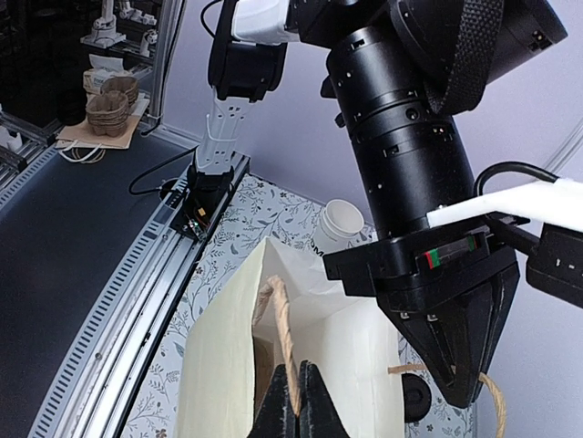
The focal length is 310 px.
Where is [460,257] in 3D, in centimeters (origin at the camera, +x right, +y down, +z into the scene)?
(6.1, 1.5, 10.1)

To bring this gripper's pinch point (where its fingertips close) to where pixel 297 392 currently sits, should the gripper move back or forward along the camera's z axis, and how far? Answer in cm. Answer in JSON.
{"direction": "back", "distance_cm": 2.0}

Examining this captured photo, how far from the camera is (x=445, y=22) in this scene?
0.091 metres

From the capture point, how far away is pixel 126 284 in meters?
0.507

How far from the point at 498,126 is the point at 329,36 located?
26.22 inches

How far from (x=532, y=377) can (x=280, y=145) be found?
0.838m

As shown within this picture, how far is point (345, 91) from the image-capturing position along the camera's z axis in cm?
14.4

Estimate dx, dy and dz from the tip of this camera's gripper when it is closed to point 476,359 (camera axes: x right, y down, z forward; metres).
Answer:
(0.081, 0.011, 0.018)

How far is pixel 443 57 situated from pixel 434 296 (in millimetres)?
90

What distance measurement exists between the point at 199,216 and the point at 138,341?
28.5 cm

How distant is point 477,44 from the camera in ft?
0.285

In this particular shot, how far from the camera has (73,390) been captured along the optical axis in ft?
1.159

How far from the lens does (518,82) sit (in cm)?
52.6

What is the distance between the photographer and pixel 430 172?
0.119 m

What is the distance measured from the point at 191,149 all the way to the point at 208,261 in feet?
1.097

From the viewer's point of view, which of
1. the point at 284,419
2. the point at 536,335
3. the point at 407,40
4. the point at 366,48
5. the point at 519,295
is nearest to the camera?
the point at 284,419

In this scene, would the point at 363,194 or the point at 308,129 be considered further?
the point at 363,194

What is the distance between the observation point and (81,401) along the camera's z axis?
0.348 metres

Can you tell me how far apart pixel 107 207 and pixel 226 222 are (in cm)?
27.2

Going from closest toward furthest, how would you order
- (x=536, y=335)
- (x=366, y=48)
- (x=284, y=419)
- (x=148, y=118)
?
(x=284, y=419) < (x=366, y=48) < (x=536, y=335) < (x=148, y=118)

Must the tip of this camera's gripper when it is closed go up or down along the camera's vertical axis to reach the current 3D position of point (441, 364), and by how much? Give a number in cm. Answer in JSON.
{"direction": "down", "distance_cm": 2.4}

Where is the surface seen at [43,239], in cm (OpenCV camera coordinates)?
(-50.3, 4.5, 48.5)

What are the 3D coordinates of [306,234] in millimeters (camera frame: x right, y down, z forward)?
(32, 43, 740)

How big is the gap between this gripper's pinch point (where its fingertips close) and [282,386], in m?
0.020

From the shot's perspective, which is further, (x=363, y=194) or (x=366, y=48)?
(x=363, y=194)

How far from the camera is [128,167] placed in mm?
680

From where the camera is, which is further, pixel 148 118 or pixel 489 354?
pixel 148 118
